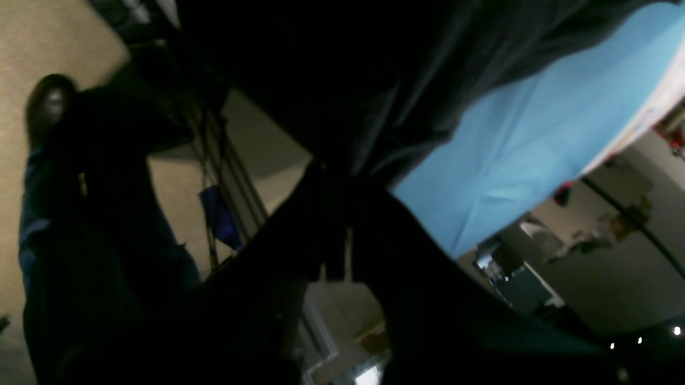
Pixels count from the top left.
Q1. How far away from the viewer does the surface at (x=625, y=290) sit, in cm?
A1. Looks like 373.1 centimetres.

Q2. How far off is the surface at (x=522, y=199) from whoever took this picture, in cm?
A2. About 69.3 centimetres.

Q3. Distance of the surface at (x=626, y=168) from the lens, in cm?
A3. Approximately 326.7 centimetres.

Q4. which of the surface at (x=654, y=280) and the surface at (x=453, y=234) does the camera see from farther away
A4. Probably the surface at (x=654, y=280).

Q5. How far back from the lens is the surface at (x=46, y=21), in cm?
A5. 64.7 centimetres or so.

